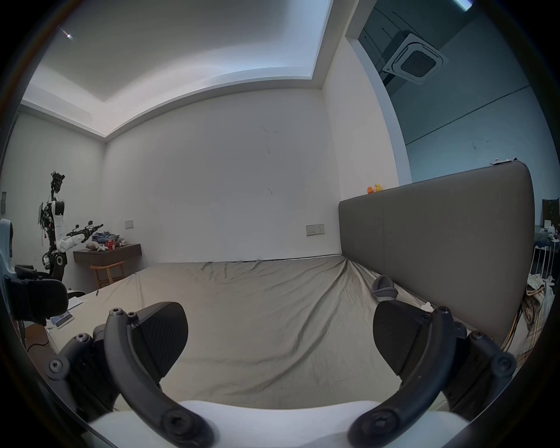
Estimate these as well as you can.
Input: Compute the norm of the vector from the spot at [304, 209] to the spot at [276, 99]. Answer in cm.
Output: Best guess: 124.8 cm.
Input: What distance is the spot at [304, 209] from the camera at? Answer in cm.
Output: Somewhere near 152.9 cm.
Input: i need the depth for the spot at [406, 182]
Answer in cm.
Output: Its depth is about 70.3 cm.
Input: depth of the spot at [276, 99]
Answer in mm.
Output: Somewhere near 1474 mm.
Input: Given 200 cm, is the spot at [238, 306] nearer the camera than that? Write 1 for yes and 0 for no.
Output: 1
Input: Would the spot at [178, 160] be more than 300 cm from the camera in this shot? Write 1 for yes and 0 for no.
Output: 0
